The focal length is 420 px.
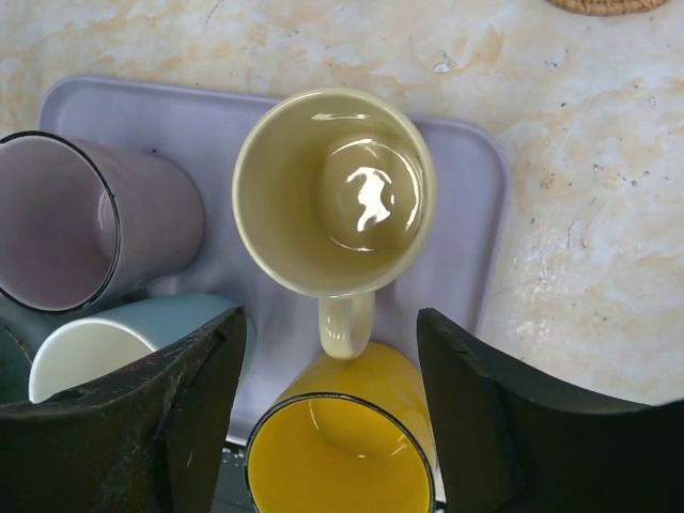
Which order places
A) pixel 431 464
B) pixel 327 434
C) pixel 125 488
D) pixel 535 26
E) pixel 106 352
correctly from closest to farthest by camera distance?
1. pixel 125 488
2. pixel 431 464
3. pixel 106 352
4. pixel 535 26
5. pixel 327 434

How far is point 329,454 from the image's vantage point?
0.815ft

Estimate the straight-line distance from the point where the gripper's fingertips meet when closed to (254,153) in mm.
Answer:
72

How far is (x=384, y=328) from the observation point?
0.849 feet

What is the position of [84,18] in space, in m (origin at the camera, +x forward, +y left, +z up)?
(0.275, 0.171, 0.160)

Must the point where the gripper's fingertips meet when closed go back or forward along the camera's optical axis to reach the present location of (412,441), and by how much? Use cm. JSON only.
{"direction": "forward", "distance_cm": 2.5}

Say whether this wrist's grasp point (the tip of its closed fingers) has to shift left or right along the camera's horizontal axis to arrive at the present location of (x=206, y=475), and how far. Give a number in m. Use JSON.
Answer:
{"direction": "left", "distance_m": 0.031}

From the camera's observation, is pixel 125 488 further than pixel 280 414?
No

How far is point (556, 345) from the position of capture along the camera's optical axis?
241mm

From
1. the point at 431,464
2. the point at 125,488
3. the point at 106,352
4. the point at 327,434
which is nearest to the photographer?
the point at 125,488

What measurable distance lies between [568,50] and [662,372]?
0.184 m

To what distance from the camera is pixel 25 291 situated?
212mm

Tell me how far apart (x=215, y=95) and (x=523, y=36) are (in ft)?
0.591

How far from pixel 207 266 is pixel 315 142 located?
120 millimetres

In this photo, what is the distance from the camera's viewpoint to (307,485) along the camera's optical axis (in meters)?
0.220

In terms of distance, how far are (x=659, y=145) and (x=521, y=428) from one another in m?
0.221

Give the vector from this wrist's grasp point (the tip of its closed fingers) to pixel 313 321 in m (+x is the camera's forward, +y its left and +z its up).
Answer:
(0.119, 0.014, -0.019)

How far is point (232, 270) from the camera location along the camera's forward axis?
276mm

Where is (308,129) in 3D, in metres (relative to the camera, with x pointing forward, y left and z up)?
(0.187, 0.015, 0.058)

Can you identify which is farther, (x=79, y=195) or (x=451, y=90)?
(x=79, y=195)

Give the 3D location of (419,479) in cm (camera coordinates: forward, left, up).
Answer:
(19.6, -3.7, -10.3)

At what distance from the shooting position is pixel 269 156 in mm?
178

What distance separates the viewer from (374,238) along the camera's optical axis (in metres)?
0.248

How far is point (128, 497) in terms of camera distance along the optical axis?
68mm

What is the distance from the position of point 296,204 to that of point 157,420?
6.03 inches
